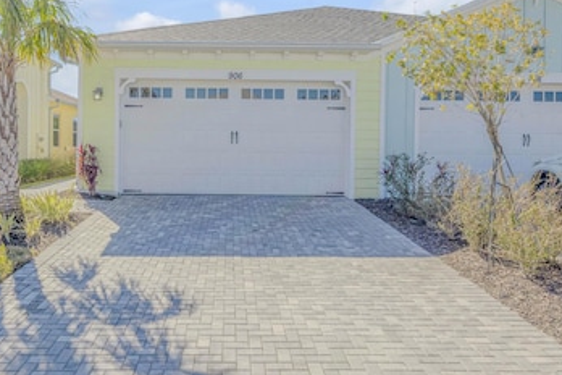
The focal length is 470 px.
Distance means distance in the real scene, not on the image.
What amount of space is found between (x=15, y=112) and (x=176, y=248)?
11.0 ft

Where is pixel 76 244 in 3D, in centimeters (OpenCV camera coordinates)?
(-285, 78, 638)

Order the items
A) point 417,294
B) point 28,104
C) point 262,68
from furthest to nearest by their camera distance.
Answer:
1. point 28,104
2. point 262,68
3. point 417,294

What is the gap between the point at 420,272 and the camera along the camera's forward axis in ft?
18.9

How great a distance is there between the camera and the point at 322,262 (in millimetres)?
5962

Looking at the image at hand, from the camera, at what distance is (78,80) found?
31.9ft

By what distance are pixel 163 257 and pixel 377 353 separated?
10.2 ft

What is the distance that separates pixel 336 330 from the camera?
4.06m

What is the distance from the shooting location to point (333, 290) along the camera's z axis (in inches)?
197

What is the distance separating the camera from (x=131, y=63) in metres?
9.85

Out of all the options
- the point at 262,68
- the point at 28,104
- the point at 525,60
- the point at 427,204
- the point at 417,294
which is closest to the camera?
the point at 417,294

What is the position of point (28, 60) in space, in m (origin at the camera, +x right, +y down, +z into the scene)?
(-3.92, -1.97, 6.84)

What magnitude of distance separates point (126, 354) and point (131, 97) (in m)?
7.77

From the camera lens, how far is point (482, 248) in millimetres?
6294

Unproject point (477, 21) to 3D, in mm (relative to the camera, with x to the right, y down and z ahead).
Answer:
(2353, -2030, 5873)

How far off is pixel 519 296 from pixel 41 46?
6978 mm

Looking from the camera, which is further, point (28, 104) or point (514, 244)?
point (28, 104)

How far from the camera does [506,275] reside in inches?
218

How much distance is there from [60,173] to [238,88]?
30.5 ft

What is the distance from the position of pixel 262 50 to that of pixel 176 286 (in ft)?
21.2

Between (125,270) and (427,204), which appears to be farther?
(427,204)

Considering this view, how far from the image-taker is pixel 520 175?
10955 mm
